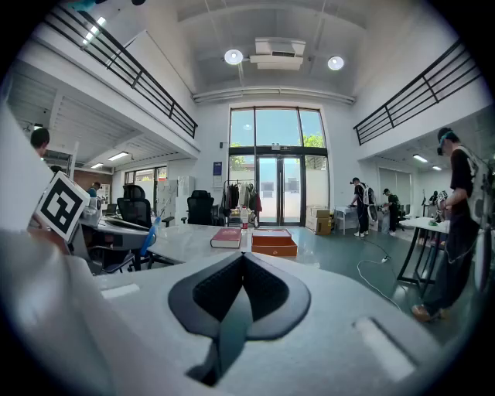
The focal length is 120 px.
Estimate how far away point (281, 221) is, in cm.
369.7
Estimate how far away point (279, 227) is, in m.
3.635
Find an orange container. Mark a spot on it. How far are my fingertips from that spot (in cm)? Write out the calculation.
Where the fingertips would meet: pixel (239, 250), depth ≈ 10.7 cm
Orange container: pixel (272, 242), depth ≈ 67.2 cm
Forward = object depth − fingertip depth = 67.2 − 10.7 = 56.5 cm
Right of the fingertips ≈ 16.8 cm
Down from the fingertips ≈ 23.1 cm
Straight-line distance = √(forward² + right² + down²) = √(56.5² + 16.8² + 23.1²) = 63.3 cm
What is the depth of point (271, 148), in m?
3.715
